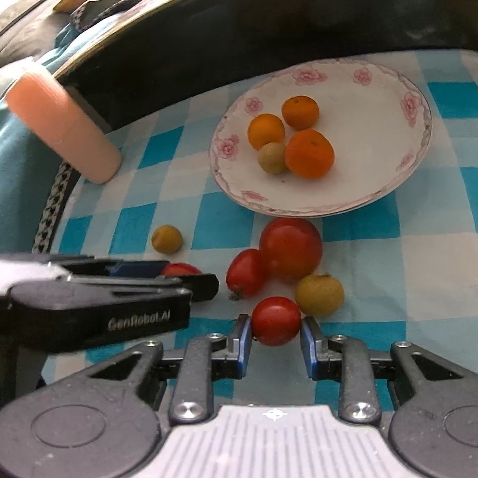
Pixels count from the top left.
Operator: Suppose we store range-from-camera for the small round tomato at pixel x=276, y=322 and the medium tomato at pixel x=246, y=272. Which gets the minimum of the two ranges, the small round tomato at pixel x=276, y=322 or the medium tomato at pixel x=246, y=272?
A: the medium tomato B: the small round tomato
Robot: B
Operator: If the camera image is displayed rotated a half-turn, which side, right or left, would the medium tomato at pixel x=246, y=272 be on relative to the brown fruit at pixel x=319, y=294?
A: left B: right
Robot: B
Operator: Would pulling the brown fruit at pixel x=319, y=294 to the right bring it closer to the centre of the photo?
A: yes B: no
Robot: B
